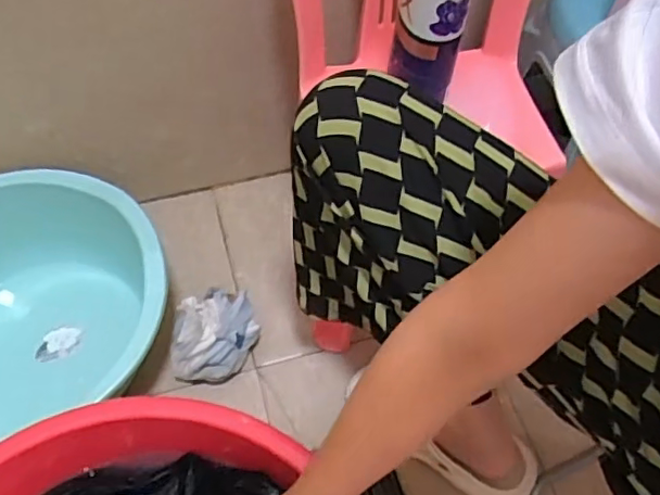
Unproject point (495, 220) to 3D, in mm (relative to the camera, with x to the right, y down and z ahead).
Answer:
(131, -21, 501)

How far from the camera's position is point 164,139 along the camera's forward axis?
3.021 feet

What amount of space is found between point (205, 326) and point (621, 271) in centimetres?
56.7

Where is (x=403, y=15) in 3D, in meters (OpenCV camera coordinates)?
(0.074, -0.234, 0.641)

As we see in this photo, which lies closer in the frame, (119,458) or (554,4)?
(119,458)

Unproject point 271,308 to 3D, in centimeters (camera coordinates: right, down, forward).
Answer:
(-8.5, 9.0, 93.3)

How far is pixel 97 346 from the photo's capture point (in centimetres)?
88.3

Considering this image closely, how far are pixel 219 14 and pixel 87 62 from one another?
0.17 metres

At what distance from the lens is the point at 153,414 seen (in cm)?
63.3

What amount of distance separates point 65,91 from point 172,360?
37.1 centimetres

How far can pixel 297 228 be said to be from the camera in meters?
0.66

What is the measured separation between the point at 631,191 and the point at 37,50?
0.69 meters

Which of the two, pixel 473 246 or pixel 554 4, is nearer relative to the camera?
pixel 473 246

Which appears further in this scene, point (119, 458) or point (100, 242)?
point (100, 242)

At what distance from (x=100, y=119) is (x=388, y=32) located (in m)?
0.40

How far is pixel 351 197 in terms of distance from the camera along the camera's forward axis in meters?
0.52

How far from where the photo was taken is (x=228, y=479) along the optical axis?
68.6cm

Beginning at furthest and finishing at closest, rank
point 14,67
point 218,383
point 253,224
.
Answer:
point 253,224, point 218,383, point 14,67

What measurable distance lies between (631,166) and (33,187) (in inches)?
29.51

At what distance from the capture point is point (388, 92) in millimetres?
510

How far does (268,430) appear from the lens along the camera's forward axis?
625 millimetres

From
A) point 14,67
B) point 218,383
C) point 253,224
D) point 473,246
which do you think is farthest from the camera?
point 253,224

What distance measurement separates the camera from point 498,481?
746mm
